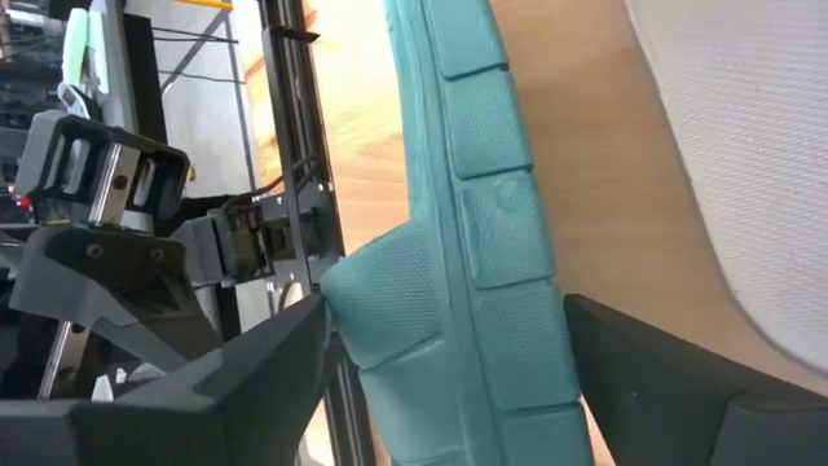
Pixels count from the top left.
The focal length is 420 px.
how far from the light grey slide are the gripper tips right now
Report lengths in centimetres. 9.6
